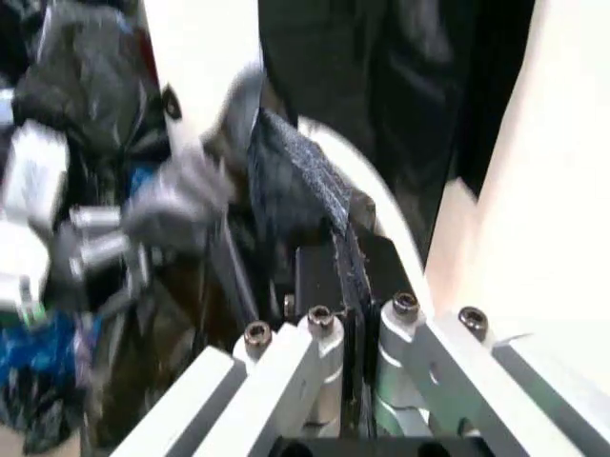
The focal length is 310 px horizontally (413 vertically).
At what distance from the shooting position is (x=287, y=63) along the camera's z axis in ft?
1.255

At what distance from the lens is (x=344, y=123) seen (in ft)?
1.404

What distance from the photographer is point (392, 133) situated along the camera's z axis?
39.6 centimetres

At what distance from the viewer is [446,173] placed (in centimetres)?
36.3

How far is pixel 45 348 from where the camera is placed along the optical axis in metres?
0.630

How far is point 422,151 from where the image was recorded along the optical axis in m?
0.375

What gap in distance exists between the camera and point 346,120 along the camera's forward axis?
425 mm

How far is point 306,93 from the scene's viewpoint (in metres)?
0.406
